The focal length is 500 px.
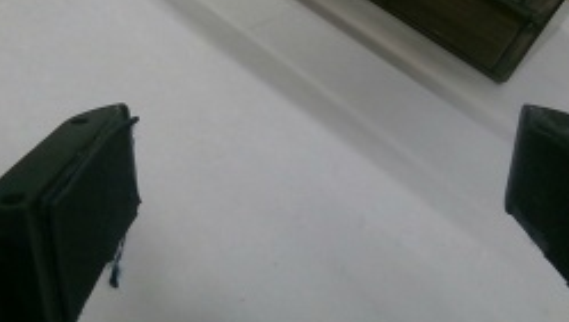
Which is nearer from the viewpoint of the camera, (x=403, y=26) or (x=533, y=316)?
(x=533, y=316)

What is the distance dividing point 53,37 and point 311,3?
140mm

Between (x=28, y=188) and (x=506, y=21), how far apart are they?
0.812ft

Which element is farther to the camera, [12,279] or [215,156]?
[215,156]

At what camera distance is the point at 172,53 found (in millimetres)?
209

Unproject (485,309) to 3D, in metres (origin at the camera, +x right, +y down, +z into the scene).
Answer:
(0.066, 0.048, 0.167)

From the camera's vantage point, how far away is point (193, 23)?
22.8cm

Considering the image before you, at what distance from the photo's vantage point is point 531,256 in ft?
0.623

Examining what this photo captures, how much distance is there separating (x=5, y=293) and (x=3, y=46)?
0.147 m

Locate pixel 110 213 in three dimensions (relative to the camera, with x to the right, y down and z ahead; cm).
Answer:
(-3.1, 0.9, 9.0)

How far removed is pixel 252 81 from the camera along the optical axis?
0.212 m

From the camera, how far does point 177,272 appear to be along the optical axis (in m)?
0.144

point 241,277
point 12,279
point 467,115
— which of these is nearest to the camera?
point 12,279

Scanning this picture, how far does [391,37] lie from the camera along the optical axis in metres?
0.272

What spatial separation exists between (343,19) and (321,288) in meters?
0.166

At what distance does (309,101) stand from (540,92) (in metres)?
0.151

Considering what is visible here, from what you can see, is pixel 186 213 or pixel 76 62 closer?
pixel 186 213

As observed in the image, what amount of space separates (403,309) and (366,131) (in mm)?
79

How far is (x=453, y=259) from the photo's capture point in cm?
17.8

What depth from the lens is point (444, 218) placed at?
0.623 ft

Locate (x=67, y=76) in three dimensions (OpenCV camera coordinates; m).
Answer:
(-0.081, -0.032, 0.183)

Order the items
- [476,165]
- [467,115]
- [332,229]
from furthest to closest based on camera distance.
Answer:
[467,115] → [476,165] → [332,229]

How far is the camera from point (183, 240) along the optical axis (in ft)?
0.497
